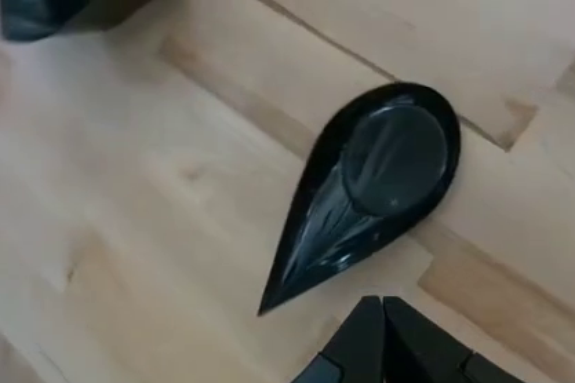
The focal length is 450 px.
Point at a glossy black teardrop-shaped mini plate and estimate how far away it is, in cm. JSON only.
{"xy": [382, 163], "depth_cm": 15.8}
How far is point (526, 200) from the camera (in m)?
0.153
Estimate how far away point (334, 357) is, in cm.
7.3
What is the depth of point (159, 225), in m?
0.207
